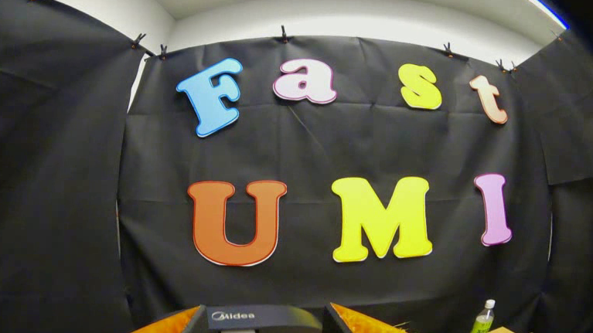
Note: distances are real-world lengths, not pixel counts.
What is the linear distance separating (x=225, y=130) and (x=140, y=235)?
49.6 cm

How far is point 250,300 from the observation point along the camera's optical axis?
0.634m

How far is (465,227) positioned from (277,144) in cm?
71.0

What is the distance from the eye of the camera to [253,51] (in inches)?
36.34

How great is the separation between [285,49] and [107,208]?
952 millimetres

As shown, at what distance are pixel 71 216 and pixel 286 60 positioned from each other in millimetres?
980

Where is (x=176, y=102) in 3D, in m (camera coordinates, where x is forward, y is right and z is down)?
(0.844, -0.448, -0.296)

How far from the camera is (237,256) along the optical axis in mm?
670

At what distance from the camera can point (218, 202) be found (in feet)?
2.368

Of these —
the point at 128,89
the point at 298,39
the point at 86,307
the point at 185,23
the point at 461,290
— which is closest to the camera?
the point at 86,307

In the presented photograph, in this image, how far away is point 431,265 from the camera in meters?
0.645

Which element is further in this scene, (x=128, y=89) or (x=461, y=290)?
(x=128, y=89)

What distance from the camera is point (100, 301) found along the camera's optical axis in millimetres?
473

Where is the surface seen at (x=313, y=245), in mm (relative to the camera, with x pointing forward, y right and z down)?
(692, 54, 262)

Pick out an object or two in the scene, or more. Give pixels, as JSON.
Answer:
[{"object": "small green bottle", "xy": [482, 323]}]

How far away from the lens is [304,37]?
37.23 inches

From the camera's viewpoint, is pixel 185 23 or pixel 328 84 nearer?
pixel 328 84

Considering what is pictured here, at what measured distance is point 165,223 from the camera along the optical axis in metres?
0.681
